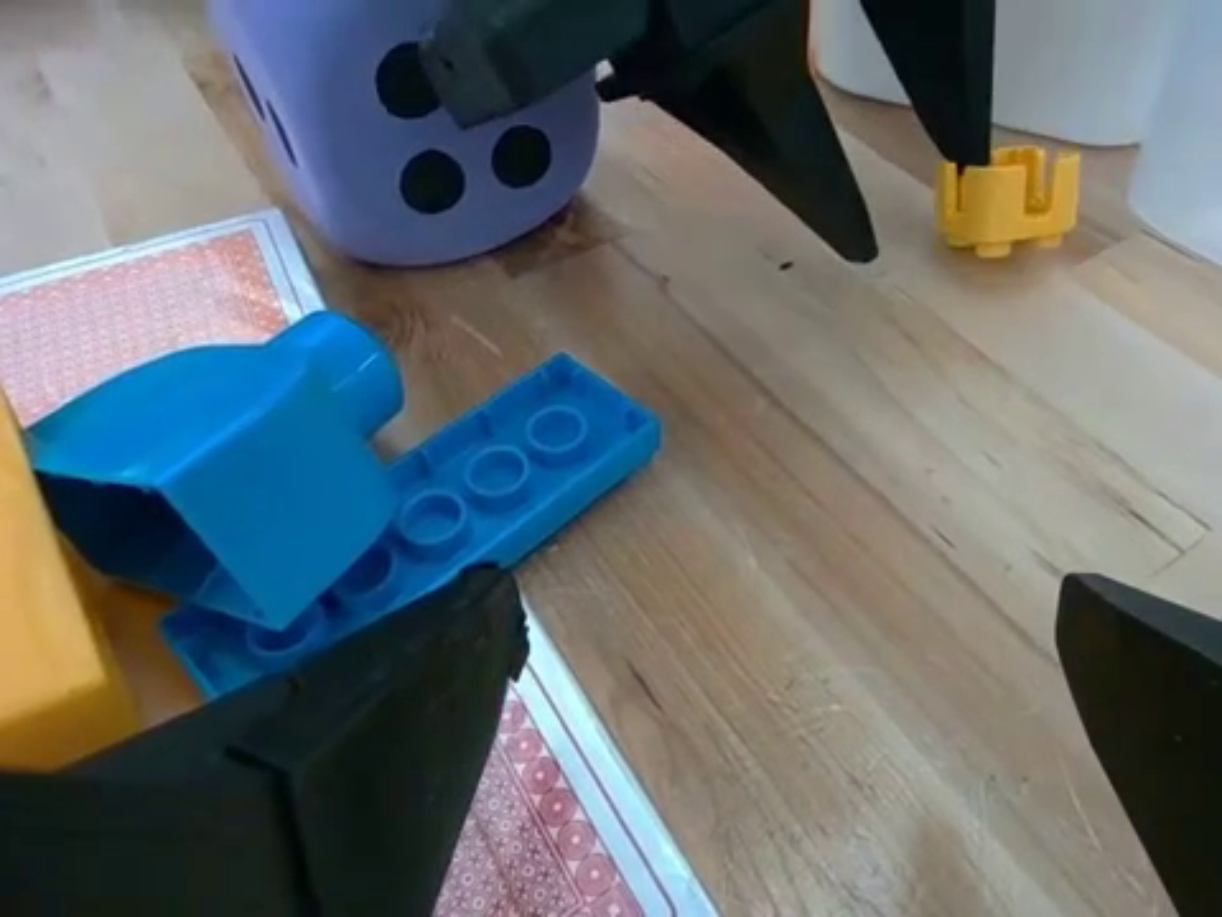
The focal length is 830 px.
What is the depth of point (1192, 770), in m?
0.08
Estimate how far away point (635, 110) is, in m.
0.29
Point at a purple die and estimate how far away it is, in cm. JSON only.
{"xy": [421, 192], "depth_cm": 21.1}
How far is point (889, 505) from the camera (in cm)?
18.3
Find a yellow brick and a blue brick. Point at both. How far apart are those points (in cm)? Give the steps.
Yellow brick: at (14, 696), depth ≈ 11.8 cm
Blue brick: at (518, 467), depth ≈ 17.4 cm
Difference across the image ≈ 6.8 cm
Depth difference = 17.4 − 11.8 = 5.6 cm
Straight-line distance = √(difference across the image² + depth difference²) = √(6.8² + 5.6²) = 8.8 cm
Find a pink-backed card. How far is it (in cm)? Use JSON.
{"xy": [568, 854], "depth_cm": 11.8}
